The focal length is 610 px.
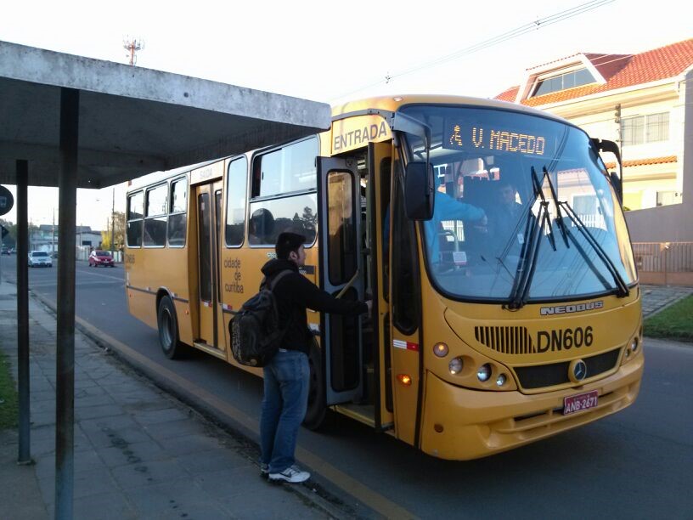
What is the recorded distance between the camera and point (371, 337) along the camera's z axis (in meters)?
5.14

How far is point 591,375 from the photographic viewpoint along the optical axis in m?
4.59

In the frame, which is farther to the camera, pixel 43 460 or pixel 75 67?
pixel 43 460

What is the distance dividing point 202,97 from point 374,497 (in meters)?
3.03

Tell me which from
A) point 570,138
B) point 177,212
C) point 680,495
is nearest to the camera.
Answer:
point 680,495

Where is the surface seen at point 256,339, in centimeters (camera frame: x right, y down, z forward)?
(-63, 56, 429)

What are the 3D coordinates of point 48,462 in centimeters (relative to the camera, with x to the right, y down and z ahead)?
(-238, 162, 488)

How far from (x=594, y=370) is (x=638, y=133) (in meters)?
24.1

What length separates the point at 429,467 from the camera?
4.96 metres

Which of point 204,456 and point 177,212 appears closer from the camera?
point 204,456

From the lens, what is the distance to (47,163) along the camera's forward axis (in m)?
5.91

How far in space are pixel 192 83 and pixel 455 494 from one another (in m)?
3.34

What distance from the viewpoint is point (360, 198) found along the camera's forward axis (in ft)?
17.1

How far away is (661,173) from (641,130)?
2248 mm

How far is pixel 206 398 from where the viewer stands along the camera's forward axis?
7.17m

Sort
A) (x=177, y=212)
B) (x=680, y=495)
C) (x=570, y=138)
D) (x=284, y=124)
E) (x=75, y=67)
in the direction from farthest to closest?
1. (x=177, y=212)
2. (x=570, y=138)
3. (x=680, y=495)
4. (x=284, y=124)
5. (x=75, y=67)

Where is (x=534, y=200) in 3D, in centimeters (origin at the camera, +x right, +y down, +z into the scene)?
(143, -45, 464)

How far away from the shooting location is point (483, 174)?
4586 mm

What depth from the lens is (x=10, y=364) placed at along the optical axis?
859 cm

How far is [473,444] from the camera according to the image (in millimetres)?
4035

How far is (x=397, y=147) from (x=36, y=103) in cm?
237

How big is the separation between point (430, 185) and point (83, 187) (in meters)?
4.66

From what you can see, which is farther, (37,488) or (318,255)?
(318,255)
